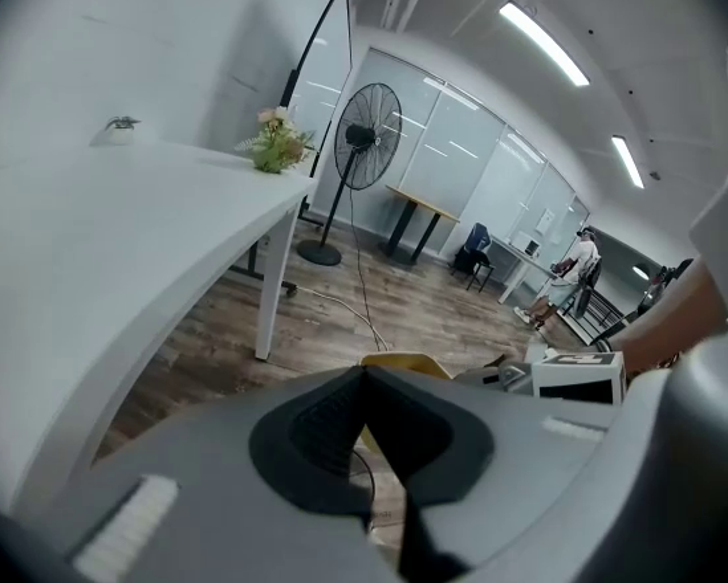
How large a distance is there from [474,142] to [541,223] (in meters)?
2.13

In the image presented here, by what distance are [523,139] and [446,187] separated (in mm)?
1589

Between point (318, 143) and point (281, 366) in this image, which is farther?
point (318, 143)

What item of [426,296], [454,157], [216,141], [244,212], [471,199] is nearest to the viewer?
[244,212]

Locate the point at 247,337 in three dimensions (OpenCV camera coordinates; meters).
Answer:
(-0.554, 0.229, 0.880)

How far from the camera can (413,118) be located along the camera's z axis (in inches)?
79.72

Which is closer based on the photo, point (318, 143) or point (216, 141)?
point (216, 141)

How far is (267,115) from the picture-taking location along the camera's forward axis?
0.30m

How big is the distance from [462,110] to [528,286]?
13.852ft

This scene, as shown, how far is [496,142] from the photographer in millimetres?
2141

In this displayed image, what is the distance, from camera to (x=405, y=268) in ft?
7.50

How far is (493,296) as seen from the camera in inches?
110.16

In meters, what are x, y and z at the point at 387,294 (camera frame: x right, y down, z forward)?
(0.200, 0.029, 1.681)

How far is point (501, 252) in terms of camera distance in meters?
3.32

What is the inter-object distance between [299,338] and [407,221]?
191.6 cm

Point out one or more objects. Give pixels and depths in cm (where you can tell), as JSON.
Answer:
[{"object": "beige container", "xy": [402, 365]}, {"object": "pedestal fan", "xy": [367, 145], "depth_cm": 122.3}]

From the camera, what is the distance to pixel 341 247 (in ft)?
6.80

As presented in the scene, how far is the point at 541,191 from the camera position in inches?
100.62
